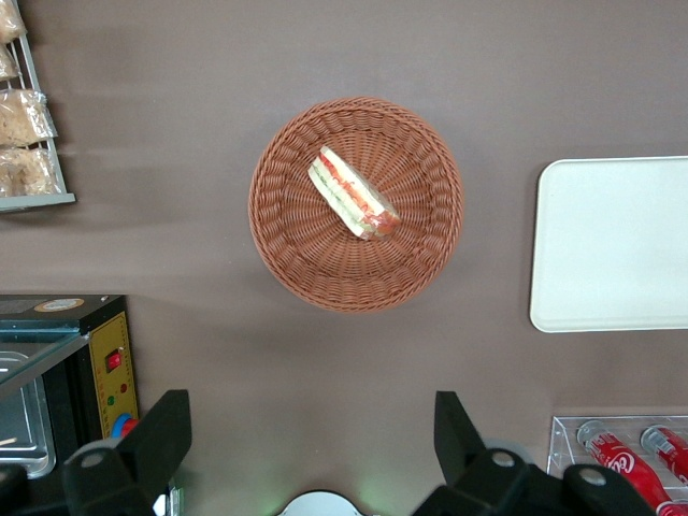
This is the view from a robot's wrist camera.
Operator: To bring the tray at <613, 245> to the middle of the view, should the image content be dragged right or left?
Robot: left
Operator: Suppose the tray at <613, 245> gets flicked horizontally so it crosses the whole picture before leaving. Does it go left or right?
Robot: left
